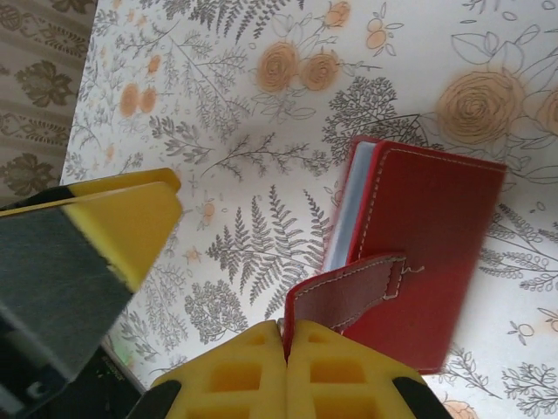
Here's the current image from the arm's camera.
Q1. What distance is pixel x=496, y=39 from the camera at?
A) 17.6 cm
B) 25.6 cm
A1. A

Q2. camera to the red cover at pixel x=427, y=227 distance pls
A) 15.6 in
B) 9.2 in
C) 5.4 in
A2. C

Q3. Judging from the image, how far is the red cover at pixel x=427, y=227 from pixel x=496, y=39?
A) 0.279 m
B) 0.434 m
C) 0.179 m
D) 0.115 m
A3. D

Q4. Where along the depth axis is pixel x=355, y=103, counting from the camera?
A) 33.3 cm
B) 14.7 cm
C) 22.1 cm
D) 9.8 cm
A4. C

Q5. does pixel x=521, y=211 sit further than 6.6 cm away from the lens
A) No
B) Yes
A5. B

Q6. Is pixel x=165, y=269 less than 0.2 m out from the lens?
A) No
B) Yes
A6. A

